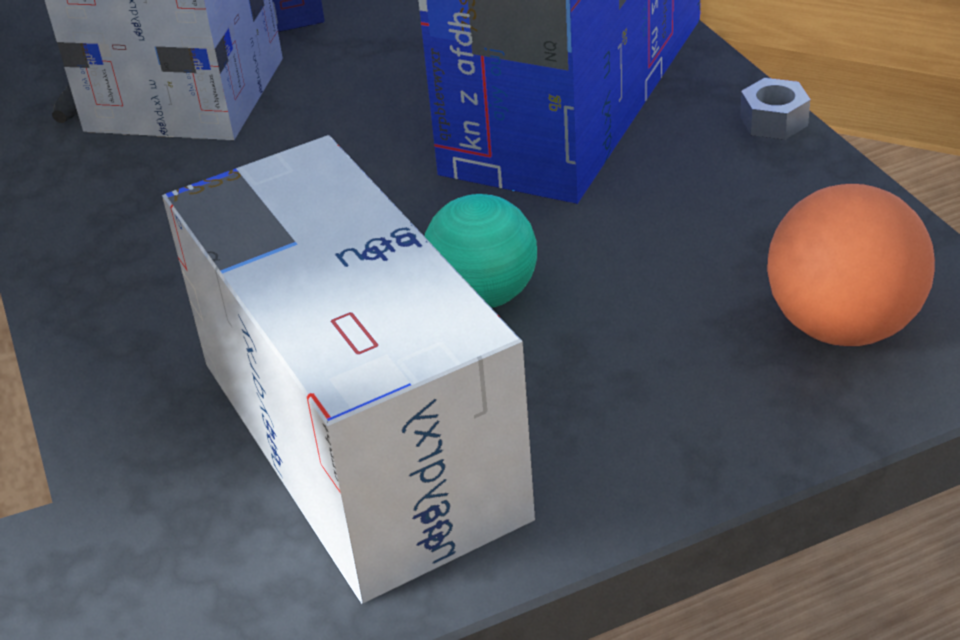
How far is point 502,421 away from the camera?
0.43 m

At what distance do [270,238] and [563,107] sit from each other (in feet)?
0.51

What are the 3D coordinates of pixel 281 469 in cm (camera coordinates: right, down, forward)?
(-6.6, 5.0, 47.9)

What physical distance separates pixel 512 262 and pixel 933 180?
5.639 ft

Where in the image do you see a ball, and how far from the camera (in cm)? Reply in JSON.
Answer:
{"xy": [486, 245], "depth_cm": 51.9}

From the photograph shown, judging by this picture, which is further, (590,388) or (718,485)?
(590,388)

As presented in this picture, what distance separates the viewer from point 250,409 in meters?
0.49

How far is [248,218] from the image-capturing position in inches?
18.50

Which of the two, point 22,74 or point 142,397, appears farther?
point 22,74

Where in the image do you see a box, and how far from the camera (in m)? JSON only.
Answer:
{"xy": [357, 363], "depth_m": 0.412}

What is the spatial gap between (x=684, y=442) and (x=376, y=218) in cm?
12.8

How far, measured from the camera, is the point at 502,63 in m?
0.57

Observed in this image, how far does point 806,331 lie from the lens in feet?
1.66

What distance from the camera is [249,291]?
1.446 ft

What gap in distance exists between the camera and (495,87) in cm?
57.4

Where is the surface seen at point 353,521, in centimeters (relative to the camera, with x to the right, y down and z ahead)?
(-3.7, 5.9, 42.2)

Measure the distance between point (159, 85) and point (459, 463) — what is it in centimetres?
28.7

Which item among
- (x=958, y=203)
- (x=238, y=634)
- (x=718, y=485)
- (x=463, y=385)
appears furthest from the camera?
(x=958, y=203)

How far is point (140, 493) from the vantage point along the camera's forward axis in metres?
0.49
